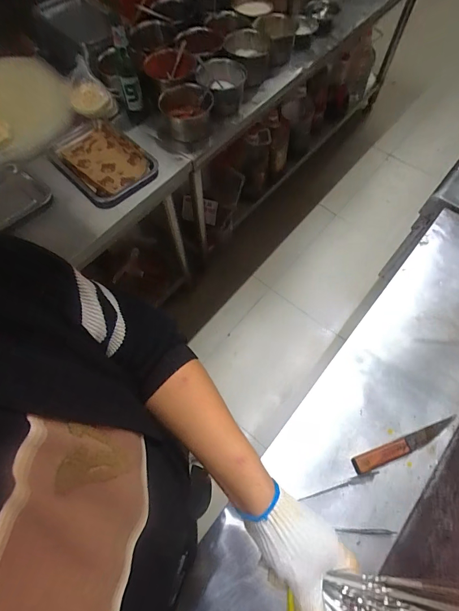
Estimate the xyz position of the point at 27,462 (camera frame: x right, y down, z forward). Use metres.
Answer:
(-0.125, 0.097, 0.209)

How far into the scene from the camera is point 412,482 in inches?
24.61

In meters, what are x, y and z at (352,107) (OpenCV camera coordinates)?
(0.766, -1.235, 2.111)

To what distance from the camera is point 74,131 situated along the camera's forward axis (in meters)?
1.081

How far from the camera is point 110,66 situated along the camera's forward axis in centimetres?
110.0

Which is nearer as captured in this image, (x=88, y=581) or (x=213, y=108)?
(x=88, y=581)

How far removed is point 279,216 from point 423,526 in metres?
1.263

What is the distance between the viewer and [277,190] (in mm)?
1549

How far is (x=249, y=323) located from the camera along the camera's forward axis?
1629 mm

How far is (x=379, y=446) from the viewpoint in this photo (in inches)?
25.39

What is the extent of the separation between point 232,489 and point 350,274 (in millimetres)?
1481

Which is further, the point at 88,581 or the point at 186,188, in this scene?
the point at 186,188

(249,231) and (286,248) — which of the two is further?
(286,248)

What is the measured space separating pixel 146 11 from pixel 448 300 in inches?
58.23

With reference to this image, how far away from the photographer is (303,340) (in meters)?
1.556

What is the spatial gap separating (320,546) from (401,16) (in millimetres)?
1881

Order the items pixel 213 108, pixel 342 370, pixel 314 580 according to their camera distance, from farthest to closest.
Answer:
pixel 213 108
pixel 342 370
pixel 314 580

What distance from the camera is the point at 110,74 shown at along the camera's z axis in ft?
3.557

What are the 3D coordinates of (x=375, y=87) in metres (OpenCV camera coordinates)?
(0.747, -1.118, 1.733)

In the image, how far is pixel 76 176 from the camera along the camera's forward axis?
3.231 ft

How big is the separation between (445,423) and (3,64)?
158.0 cm

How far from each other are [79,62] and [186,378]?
50.89 inches

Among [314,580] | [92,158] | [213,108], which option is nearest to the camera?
[314,580]
